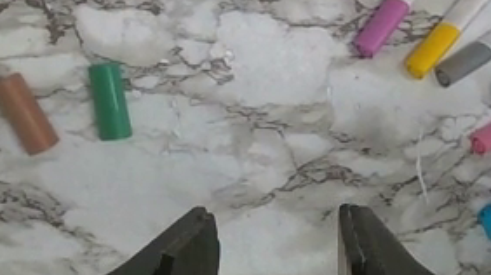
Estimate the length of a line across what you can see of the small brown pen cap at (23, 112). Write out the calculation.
Actual size ≈ 3.0 cm
Edges: (3, 78), (45, 150)
Size in the image = √((45 - 3)² + (150 - 78)²) = 83 px
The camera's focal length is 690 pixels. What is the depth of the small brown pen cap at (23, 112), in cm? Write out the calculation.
Depth = focal length × actual size / size in the image = 690 × 3.0 / 83 = 24.9 cm
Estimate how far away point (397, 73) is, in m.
0.338
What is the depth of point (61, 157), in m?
0.267
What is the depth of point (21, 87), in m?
0.252
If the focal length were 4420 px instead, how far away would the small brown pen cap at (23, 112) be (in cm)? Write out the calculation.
Depth = focal length × actual size / size in the image = 4420 × 3.0 / 83 = 159.8 cm
